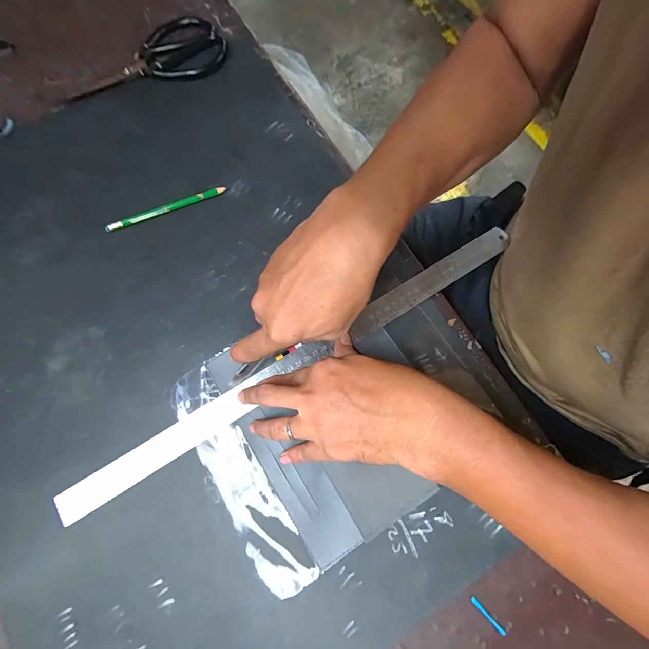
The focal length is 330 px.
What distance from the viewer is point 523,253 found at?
0.319 m

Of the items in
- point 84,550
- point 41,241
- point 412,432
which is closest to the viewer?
point 412,432

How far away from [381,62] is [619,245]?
1749 mm

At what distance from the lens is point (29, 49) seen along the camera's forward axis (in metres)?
0.459

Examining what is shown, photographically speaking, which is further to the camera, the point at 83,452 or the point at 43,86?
the point at 43,86

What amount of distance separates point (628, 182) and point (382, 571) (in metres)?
0.343

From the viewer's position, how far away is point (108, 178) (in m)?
0.407

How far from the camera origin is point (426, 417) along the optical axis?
22.1 cm

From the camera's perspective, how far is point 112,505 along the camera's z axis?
0.301m

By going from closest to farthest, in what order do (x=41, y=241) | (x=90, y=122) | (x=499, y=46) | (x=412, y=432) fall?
(x=412, y=432), (x=499, y=46), (x=41, y=241), (x=90, y=122)

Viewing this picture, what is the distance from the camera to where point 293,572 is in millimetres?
281

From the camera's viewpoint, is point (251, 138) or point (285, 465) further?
point (251, 138)

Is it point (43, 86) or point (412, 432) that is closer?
point (412, 432)

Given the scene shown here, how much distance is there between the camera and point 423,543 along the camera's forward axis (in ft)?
0.975

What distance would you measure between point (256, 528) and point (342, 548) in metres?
0.078

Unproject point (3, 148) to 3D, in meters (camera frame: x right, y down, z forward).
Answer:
(-0.396, -0.217, 0.410)

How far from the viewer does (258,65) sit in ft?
1.464

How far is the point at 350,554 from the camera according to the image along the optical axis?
293 mm

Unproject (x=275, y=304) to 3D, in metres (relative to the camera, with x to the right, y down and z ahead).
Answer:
(-0.035, -0.014, 0.239)

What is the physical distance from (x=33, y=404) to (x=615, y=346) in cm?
51.9

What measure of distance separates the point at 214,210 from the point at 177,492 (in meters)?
0.297

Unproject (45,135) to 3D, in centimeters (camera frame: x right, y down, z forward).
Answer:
(-34.6, -23.4, 41.2)

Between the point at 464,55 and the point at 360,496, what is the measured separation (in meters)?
0.385
